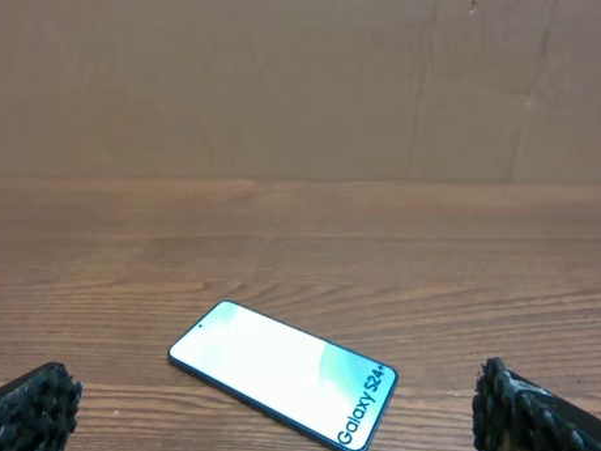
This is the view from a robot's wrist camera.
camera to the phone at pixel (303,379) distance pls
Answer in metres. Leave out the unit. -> 0.296
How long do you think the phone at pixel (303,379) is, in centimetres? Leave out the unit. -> 15.7
